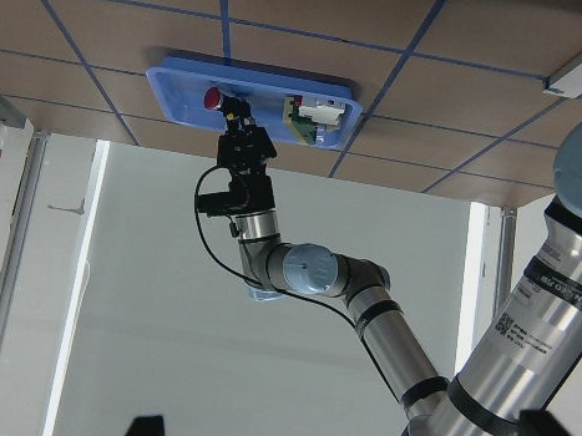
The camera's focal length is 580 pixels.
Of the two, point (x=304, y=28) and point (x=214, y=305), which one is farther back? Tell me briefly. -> Point (x=214, y=305), by depth.
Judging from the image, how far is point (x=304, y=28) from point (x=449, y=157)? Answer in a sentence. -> My estimate is 52.9 cm.
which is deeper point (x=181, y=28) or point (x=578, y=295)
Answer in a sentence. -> Point (x=181, y=28) sits farther back.
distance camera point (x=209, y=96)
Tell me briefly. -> Roughly 95.8 cm from the viewpoint.
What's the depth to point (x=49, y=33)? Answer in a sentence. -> That's 85.2 cm.
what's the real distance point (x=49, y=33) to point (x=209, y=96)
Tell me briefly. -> Approximately 25.5 cm.
